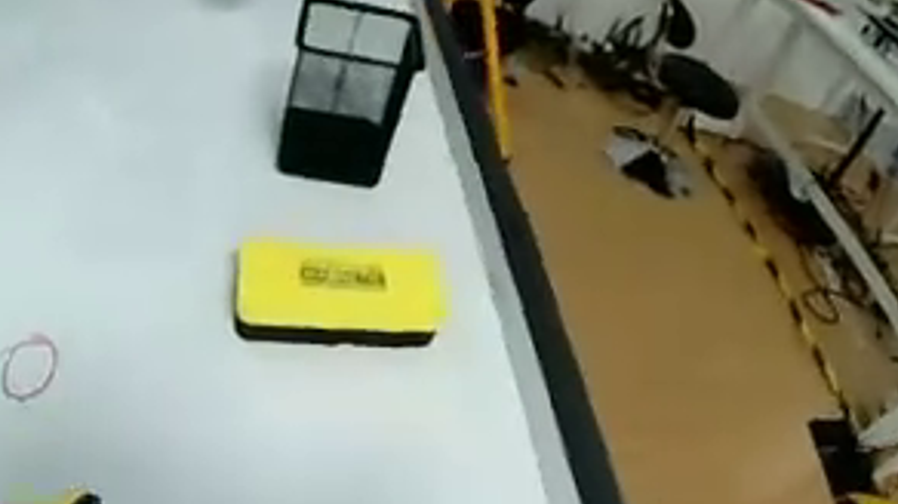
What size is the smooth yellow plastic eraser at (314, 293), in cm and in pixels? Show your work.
Physical size ≈ 10.7 cm
Edges: (239, 288), (444, 302)
Size in the image = √((444 − 239)² + (302 − 288)²) = 205 px
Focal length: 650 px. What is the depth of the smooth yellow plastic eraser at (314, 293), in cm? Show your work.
Depth = focal length × physical size ÷ size in the image = 650 × 10.7 ÷ 205 = 33.9 cm
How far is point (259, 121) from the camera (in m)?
0.446
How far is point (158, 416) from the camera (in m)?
0.266
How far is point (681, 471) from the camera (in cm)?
131.2
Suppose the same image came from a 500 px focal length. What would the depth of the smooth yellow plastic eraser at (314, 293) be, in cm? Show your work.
Depth = focal length × physical size ÷ size in the image = 500 × 10.7 ÷ 205 = 26.1 cm
